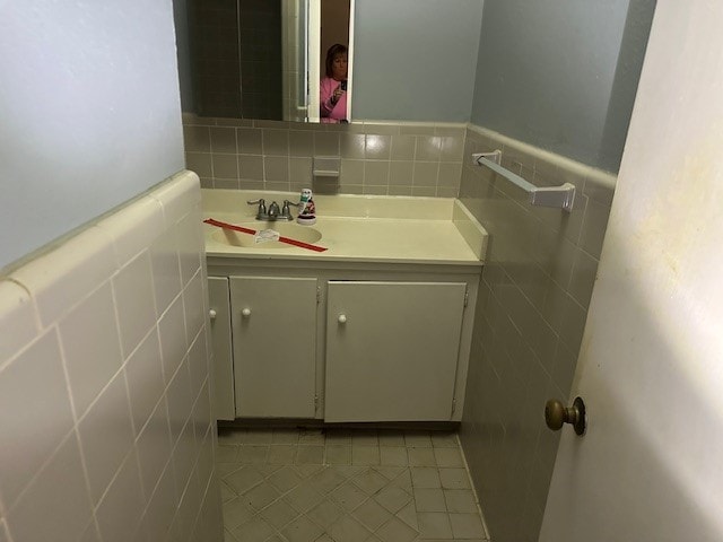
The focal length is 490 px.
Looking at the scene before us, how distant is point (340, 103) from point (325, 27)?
252 mm

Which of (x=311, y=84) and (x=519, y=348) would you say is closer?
(x=519, y=348)

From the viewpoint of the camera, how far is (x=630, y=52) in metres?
0.84

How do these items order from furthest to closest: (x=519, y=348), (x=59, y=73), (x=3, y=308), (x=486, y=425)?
(x=486, y=425) > (x=519, y=348) > (x=59, y=73) > (x=3, y=308)

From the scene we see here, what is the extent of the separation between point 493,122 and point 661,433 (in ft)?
4.19

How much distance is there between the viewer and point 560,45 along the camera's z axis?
3.65ft

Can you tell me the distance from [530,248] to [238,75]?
1246 mm

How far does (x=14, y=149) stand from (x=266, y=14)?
5.09 feet

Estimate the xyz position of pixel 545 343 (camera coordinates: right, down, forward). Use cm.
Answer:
(42, 17, 112)

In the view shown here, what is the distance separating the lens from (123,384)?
57 cm

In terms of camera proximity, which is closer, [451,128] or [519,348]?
[519,348]

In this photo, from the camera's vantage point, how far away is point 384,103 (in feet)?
5.97

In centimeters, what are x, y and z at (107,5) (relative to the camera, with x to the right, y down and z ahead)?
(-28, -29, 54)

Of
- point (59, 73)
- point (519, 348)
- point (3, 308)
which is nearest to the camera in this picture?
point (3, 308)

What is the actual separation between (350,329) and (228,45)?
111cm

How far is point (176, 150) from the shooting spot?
764 mm

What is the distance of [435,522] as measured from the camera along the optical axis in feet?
5.01

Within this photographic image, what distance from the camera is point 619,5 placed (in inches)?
34.6

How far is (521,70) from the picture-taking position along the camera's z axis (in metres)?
1.36

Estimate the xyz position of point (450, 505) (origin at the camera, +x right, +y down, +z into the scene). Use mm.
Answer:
(290, 766, 1590)

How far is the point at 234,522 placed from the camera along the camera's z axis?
4.92 feet

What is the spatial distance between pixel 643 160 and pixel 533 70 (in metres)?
0.82

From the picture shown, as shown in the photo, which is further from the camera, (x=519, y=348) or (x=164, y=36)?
(x=519, y=348)
